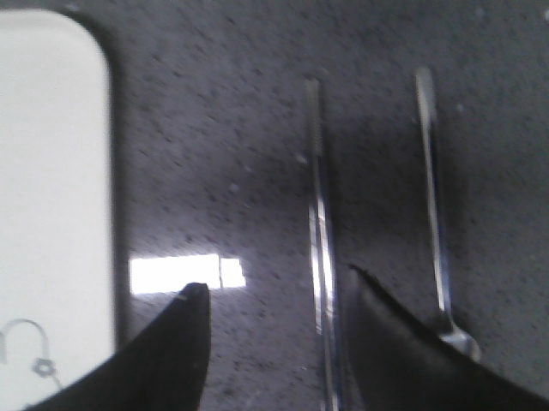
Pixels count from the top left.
Operator: Wrist camera view: which way, up or down, to aim the gripper at the spoon at 450,333? Tell me briefly.
Robot: Nudge it down.
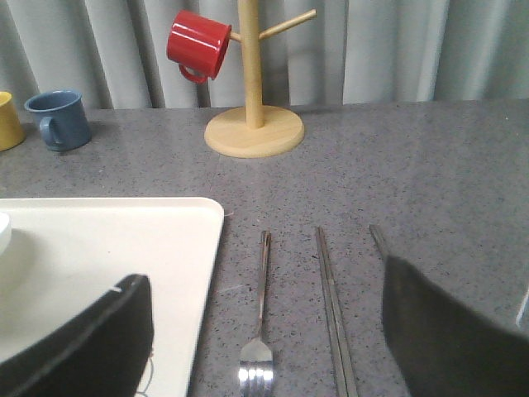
Operator: Wrist camera view: which way, up or down, to aim the gripper at the silver fork? Tell me briefly.
Robot: Nudge it down.
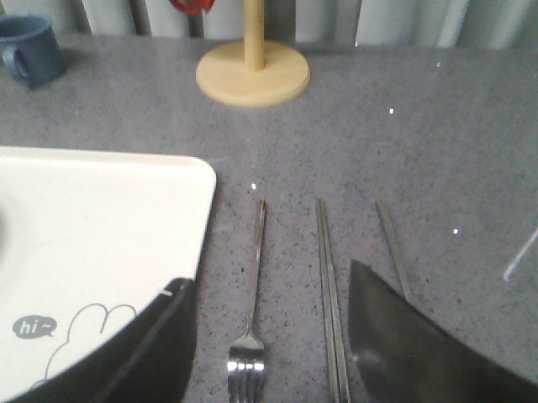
Operator: Wrist camera view: which way, up or down, to aim the gripper at the fork? Tell me briefly.
Robot: Nudge it down.
